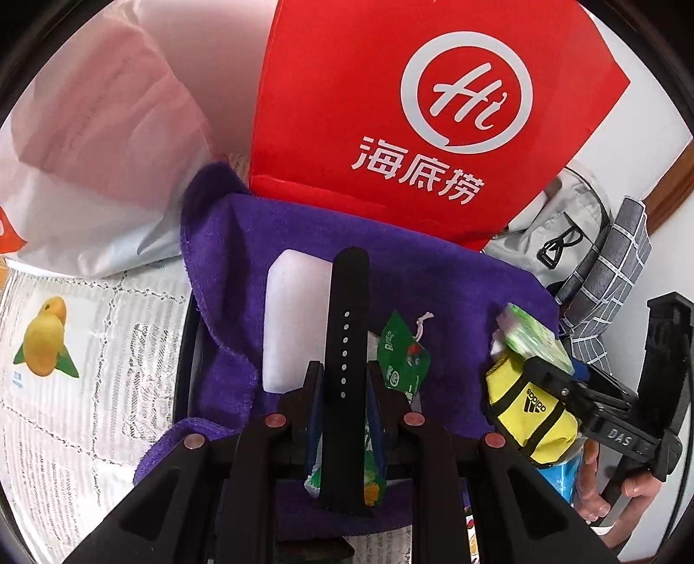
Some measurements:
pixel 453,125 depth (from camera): 4.8 inches
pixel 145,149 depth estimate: 3.7 inches
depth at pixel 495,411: 6.8 inches
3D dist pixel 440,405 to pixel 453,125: 7.6 inches
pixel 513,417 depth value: 6.5 inches
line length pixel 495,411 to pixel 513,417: 0.7 inches
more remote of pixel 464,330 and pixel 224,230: pixel 464,330
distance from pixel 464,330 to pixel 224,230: 8.3 inches
